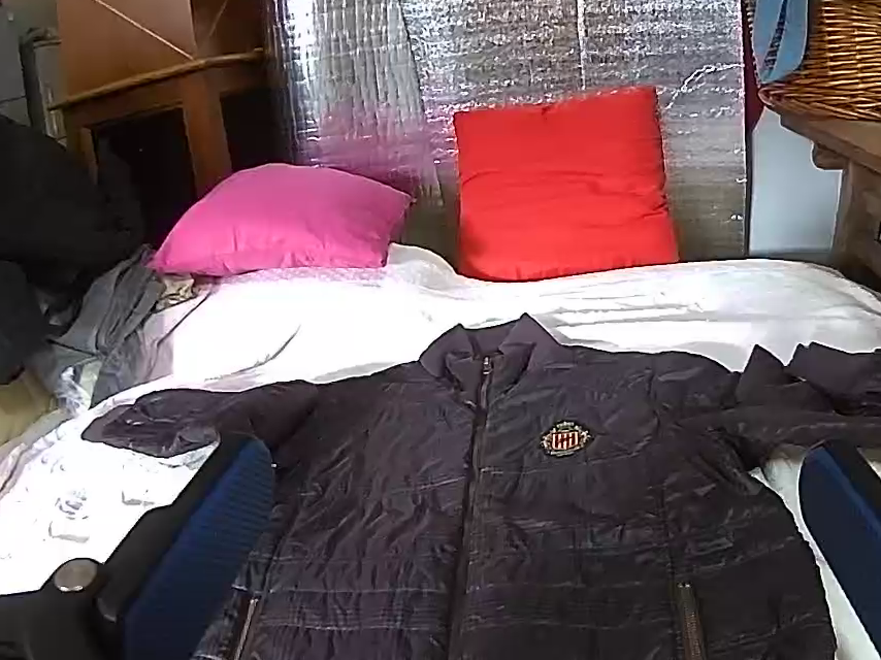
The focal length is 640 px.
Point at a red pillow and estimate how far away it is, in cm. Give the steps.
Location: (566, 186)
Opposite edges: (458, 202), (664, 173)
Apparent span = sqrt((664 - 458)^2 + (202 - 173)^2) = 208 px
Physical span: about 41.1 cm
Depth = focal length * physical span / apparent span = 640 * 41.1 / 208 = 126.5 cm
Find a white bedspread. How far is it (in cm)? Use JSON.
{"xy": [725, 308], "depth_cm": 89.8}
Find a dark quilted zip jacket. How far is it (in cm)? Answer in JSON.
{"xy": [519, 557], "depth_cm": 47.7}
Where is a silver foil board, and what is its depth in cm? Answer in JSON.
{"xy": [519, 32], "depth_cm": 127.8}
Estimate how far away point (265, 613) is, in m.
0.427
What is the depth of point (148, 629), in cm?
6.5
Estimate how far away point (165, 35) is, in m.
1.087
